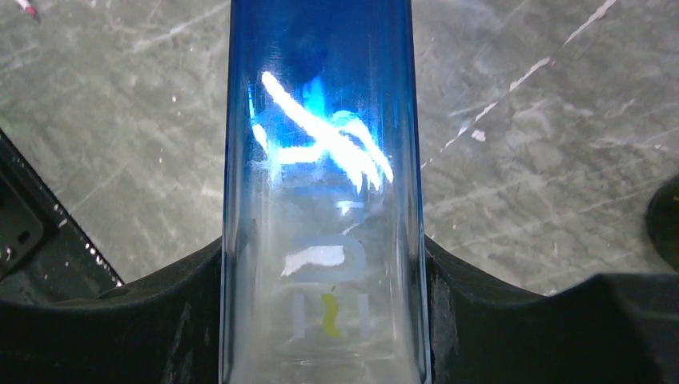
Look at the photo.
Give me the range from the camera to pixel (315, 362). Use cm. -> ~9.7 cm
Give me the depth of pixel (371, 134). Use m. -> ~0.110 m
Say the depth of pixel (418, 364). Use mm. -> ~103 mm
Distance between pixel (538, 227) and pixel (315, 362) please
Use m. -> ~0.180 m
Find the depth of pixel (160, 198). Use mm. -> ~247 mm
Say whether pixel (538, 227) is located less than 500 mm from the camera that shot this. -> yes
